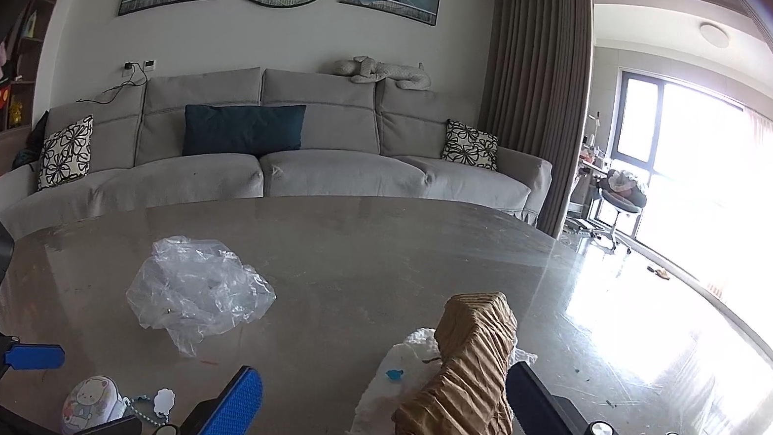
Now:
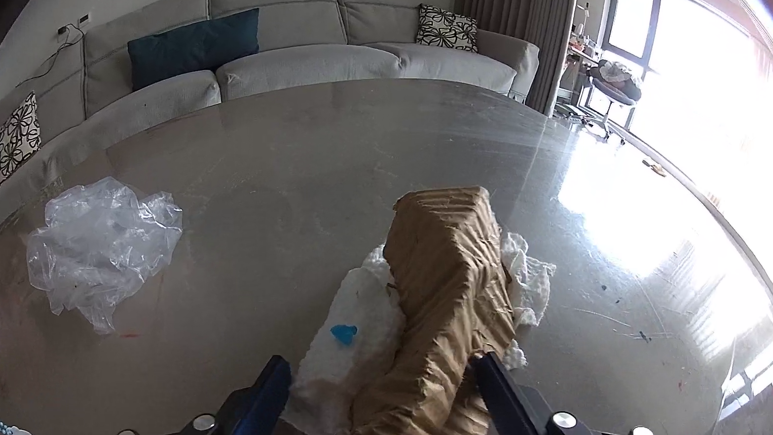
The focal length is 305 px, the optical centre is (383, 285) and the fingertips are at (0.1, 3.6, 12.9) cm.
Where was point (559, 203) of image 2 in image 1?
[563, 318]
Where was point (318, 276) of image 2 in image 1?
[363, 351]
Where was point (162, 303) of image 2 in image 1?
[242, 345]
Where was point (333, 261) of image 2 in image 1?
[373, 342]
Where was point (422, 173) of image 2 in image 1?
[442, 287]
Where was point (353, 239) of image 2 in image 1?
[390, 328]
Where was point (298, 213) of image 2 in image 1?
[337, 303]
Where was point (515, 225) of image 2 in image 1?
[518, 330]
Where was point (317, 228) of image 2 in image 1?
[356, 317]
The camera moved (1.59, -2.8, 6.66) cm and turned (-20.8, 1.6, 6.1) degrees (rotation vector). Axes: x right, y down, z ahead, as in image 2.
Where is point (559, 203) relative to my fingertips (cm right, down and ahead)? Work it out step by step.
Same point in image 1: (563, 318)
Lens distortion: too large to triangulate
Estimated depth ≈ 23.5 cm
Right of the camera ≈ 15.9 cm
Down from the camera ≈ -7.4 cm
Offset = (right, down, depth) - fingertips = (15.9, -7.4, 23.5) - (0.1, 3.6, 12.9) = (15.8, -11.0, 10.6) cm
Between the fingers? no
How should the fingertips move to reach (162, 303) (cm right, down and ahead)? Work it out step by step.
Same point in image 1: (242, 345)
Lens distortion: too large to triangulate
Estimated depth ≈ 13.8 cm
Right of the camera ≈ -12.5 cm
Down from the camera ≈ 1.1 cm
Offset = (right, down, depth) - fingertips = (-12.5, 1.1, 13.8) - (0.1, 3.6, 12.9) = (-12.6, -2.5, 0.9) cm
Between the fingers? no
